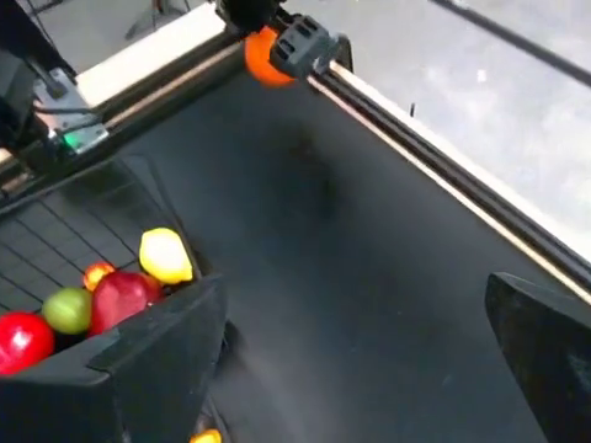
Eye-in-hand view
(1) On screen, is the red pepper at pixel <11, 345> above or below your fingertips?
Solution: Below
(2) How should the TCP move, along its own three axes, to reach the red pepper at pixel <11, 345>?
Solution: Left 31.4 cm, then down 18.9 cm, then forward 21.9 cm
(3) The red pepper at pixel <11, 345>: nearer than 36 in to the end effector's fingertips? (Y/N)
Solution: Y
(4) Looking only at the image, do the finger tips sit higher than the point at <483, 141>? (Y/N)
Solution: N
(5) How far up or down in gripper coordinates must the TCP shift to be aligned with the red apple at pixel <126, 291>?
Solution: Down 14.5 cm
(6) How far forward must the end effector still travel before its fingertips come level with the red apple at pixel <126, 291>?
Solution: Approx. 24.6 cm
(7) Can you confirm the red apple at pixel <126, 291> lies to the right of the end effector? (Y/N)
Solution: N
